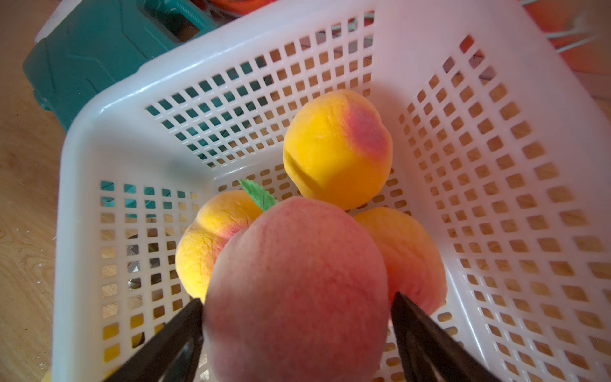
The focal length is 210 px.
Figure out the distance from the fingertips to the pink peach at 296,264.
roughly 3.0 centimetres
